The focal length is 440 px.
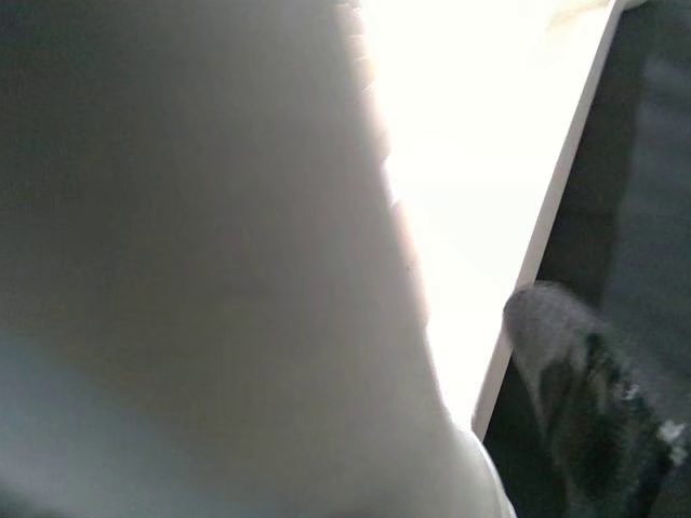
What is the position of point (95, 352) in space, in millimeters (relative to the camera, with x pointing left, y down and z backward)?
(48, 18, -84)

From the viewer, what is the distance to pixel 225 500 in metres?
0.09

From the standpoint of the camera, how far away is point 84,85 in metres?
0.06

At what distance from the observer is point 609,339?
2.59 inches

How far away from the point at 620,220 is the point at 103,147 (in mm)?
231

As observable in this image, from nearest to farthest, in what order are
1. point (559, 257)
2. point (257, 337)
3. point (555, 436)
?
point (257, 337) < point (555, 436) < point (559, 257)

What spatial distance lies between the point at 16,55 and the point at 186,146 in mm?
27

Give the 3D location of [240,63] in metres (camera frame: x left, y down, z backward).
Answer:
(0.018, -0.034, -0.075)

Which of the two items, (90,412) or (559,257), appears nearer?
(90,412)

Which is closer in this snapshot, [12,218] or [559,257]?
[12,218]

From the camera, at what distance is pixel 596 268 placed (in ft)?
0.65

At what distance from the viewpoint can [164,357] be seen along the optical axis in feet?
0.27

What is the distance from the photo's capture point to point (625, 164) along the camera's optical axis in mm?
248

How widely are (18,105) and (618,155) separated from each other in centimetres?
28.5

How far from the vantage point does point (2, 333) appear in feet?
0.18

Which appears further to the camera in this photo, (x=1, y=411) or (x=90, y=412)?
(x=90, y=412)

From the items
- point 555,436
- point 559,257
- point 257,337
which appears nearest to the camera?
point 257,337

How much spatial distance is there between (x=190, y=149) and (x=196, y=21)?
2.1cm

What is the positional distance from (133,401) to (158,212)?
41 mm

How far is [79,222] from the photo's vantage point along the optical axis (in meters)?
0.07

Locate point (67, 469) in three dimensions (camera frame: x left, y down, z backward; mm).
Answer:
(57, 43, -90)

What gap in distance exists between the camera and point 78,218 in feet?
0.22

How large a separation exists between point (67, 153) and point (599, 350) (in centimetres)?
8.4
